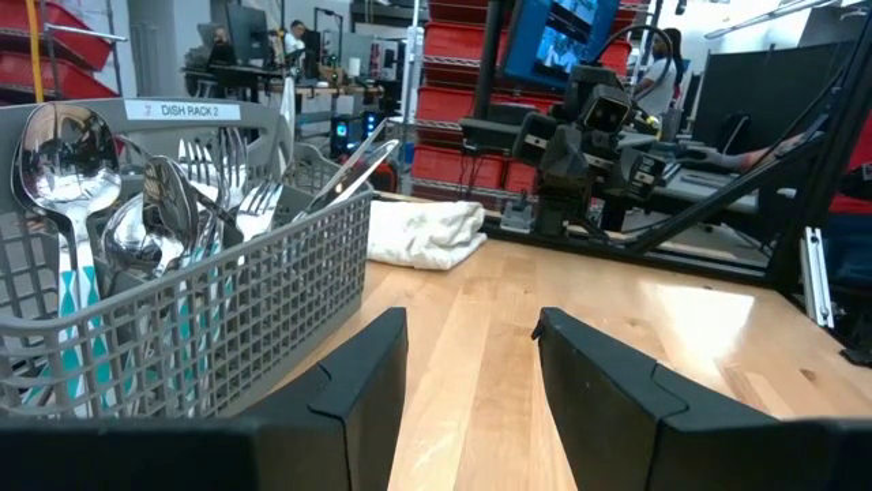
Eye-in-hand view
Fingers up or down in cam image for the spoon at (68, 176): up
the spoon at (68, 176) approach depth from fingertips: 13.8 cm
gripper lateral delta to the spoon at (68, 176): 21.1 cm to the left
